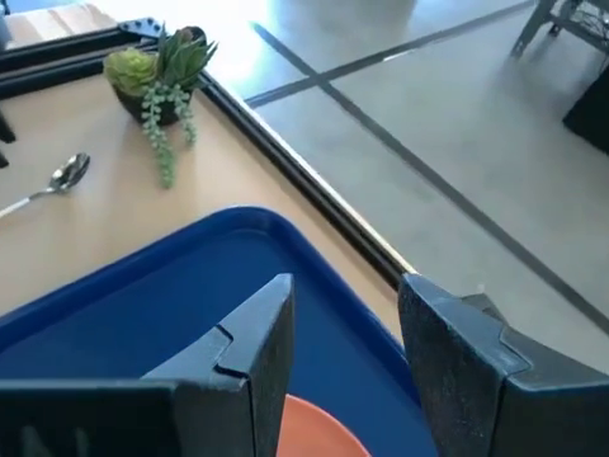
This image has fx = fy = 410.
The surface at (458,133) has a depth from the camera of 238.8 centimetres.
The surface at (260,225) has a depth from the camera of 50.8 centimetres.
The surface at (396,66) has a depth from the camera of 269.9 centimetres.
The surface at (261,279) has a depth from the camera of 47.1 centimetres.
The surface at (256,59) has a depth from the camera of 246.8 centimetres.
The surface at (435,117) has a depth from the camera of 244.2 centimetres.
